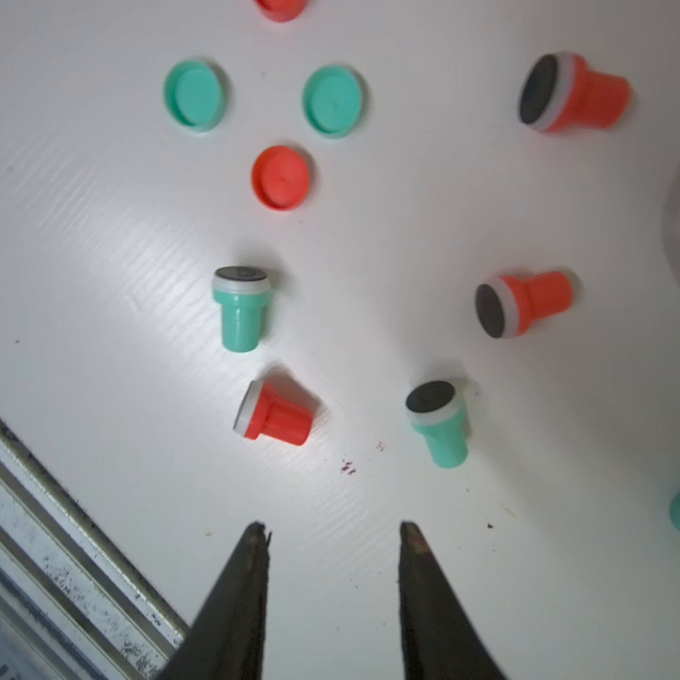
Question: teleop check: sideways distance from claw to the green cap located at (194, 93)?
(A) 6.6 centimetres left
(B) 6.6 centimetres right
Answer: A

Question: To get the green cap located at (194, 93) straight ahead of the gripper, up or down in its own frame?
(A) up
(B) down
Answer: A

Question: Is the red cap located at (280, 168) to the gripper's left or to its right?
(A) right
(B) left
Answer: B

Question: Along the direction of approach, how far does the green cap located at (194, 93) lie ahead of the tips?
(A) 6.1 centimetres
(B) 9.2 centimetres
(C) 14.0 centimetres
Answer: C

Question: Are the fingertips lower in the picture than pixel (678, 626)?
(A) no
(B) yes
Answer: A

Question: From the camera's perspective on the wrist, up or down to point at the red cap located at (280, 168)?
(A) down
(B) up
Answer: B

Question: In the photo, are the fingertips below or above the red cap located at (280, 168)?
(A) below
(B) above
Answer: A

